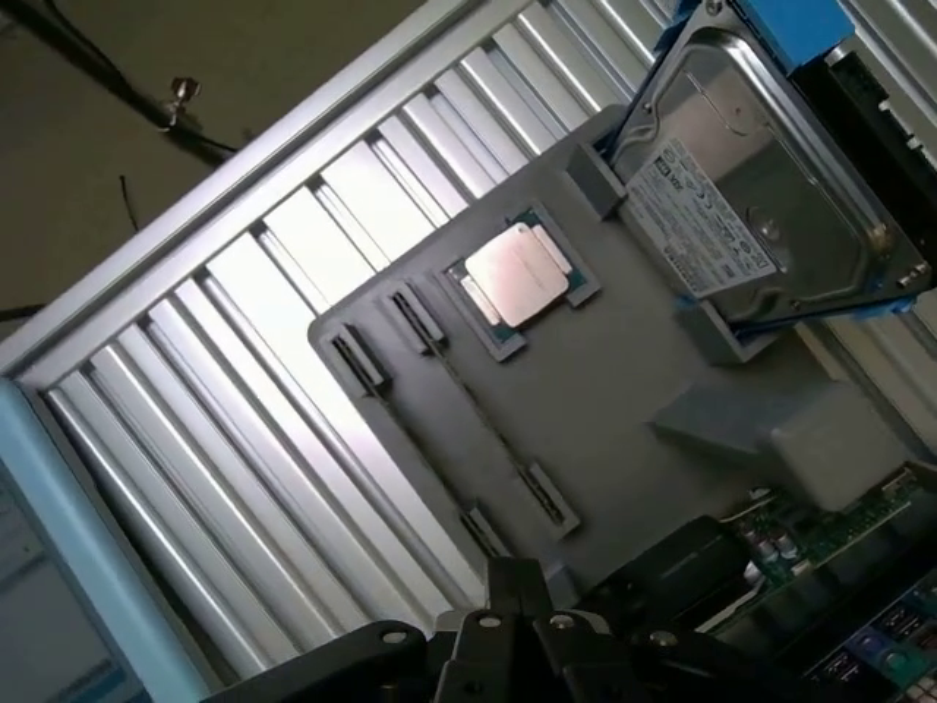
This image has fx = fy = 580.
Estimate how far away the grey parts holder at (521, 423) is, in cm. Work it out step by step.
True size ≈ 16.4 cm
Opposite edges: (418, 490), (674, 302)
Apparent size = √((674 − 418)² + (490 − 302)²) = 318 px
Depth = focal length × true size / apparent size = 580 × 16.4 / 318 = 29.9 cm
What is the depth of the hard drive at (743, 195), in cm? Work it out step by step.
True size ≈ 10.1 cm
Opposite edges: (652, 75), (831, 311)
Apparent size = √((831 − 652)² + (311 − 75)²) = 296 px
Depth = focal length × true size / apparent size = 580 × 10.1 / 296 = 19.8 cm
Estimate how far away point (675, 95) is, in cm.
18.9
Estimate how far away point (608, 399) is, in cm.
29.7
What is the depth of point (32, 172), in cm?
121.3
